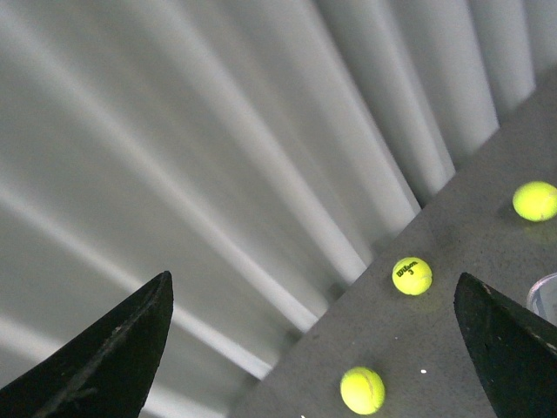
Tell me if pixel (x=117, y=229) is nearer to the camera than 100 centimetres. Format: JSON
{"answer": true}
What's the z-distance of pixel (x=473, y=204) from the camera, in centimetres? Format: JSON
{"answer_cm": 65.2}
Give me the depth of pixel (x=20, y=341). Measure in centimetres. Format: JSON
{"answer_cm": 45.1}
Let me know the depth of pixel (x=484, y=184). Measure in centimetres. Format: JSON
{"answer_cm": 67.2}
